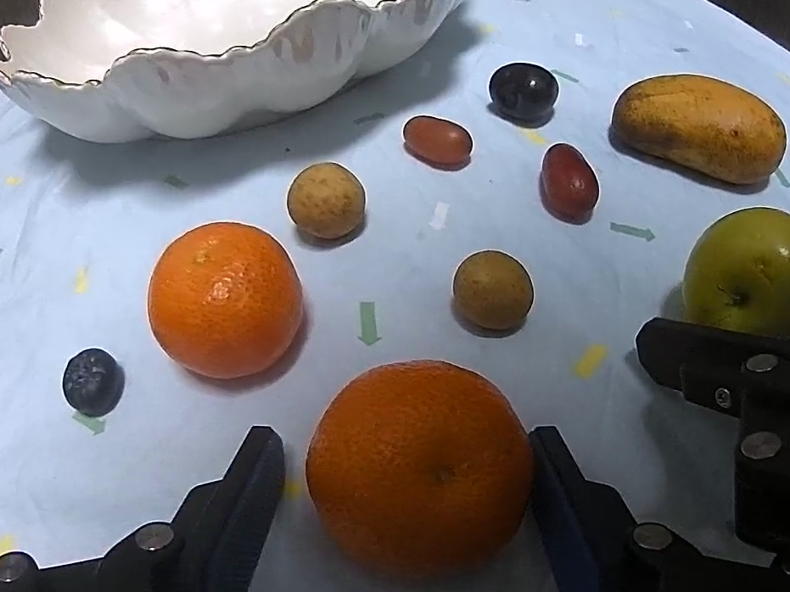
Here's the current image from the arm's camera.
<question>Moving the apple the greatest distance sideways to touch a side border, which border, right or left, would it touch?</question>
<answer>left</answer>
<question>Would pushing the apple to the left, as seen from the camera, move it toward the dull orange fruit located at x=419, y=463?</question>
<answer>yes</answer>
